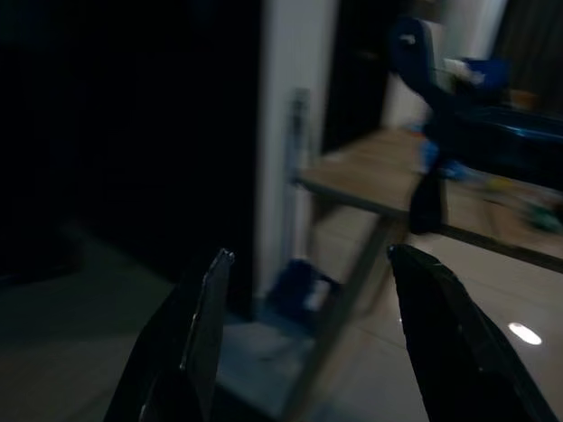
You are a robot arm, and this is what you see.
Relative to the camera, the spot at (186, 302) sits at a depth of 8 cm.
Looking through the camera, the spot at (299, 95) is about 107 cm away.
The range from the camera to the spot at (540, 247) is 43 cm.
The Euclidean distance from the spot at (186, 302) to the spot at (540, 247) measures 49 cm.
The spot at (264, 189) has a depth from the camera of 104 cm.
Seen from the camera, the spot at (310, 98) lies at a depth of 113 cm.
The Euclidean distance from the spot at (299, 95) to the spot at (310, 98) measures 7 cm.
